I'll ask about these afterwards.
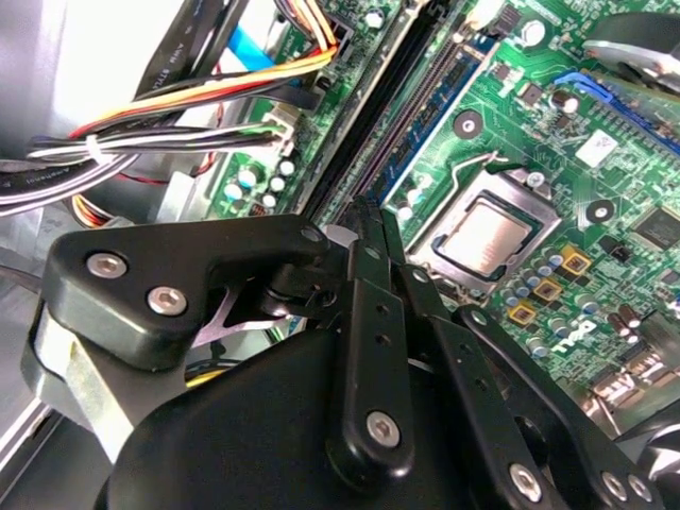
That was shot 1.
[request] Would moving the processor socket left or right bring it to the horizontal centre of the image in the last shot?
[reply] Left
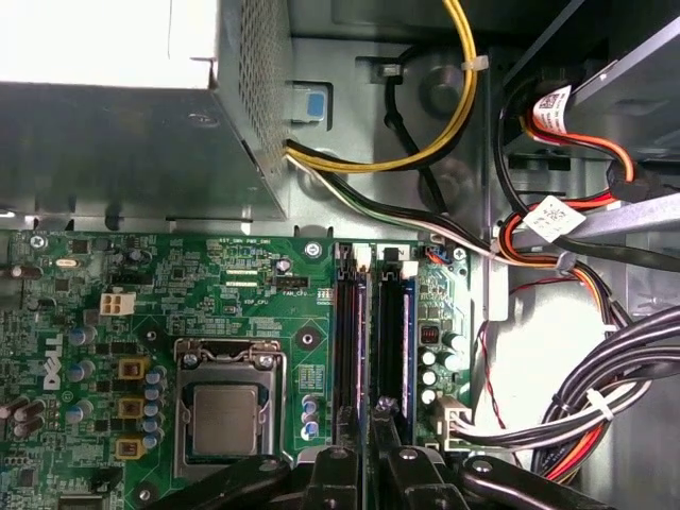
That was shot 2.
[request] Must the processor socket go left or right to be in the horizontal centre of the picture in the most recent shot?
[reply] Right
